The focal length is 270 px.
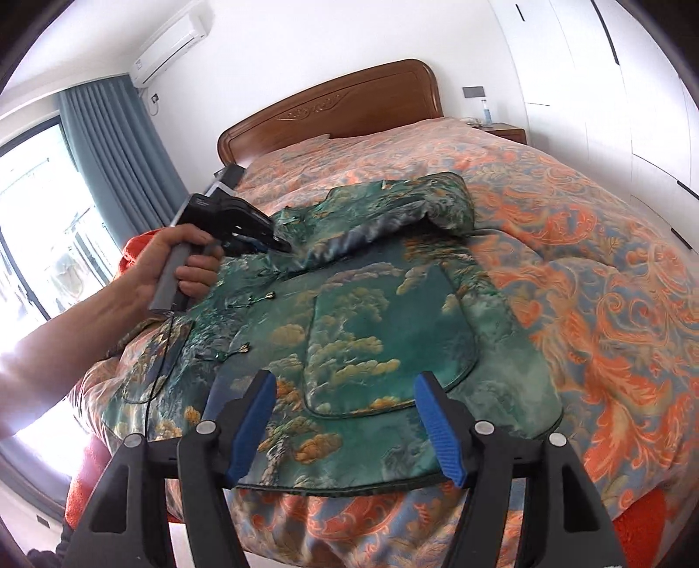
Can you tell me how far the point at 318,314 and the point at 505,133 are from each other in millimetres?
1909

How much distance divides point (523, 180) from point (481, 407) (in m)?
0.460

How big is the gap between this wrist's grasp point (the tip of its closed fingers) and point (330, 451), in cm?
7.5

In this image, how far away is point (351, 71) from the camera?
152.6 centimetres

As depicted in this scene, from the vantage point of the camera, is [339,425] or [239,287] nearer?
[339,425]

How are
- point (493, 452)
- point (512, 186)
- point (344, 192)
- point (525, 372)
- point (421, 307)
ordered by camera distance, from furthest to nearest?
1. point (344, 192)
2. point (512, 186)
3. point (421, 307)
4. point (525, 372)
5. point (493, 452)

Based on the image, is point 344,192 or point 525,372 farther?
point 344,192

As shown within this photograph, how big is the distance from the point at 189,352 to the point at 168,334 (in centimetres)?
10.4

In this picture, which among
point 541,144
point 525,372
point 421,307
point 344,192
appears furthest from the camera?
point 541,144

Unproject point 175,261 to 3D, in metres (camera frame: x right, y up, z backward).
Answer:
(-0.185, 0.043, -0.250)

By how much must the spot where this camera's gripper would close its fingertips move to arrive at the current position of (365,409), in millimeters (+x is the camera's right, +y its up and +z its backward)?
(13, -40, -49)

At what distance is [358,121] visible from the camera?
171.2 centimetres

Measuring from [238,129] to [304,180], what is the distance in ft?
4.938

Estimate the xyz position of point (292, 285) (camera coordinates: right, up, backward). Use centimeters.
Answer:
(-7.0, 1.9, -34.8)

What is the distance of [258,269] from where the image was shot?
1.478ft

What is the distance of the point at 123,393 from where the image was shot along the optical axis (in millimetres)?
310

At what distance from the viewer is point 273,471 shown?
0.530 feet

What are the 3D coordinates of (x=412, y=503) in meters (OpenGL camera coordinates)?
(0.045, -0.136, -0.138)

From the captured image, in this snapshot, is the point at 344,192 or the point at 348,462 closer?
the point at 348,462

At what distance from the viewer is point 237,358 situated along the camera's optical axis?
0.867 ft

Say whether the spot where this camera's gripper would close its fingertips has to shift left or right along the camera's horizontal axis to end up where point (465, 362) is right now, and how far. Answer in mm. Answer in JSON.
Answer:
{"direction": "right", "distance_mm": 81}

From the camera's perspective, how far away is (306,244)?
1.363 feet

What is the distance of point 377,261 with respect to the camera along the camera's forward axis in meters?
0.319

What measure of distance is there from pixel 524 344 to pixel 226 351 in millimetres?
295

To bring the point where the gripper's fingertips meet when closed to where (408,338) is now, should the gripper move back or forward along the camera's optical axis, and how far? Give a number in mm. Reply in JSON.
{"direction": "forward", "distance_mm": 81}

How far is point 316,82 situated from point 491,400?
2358mm

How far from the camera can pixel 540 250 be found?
10.83 inches
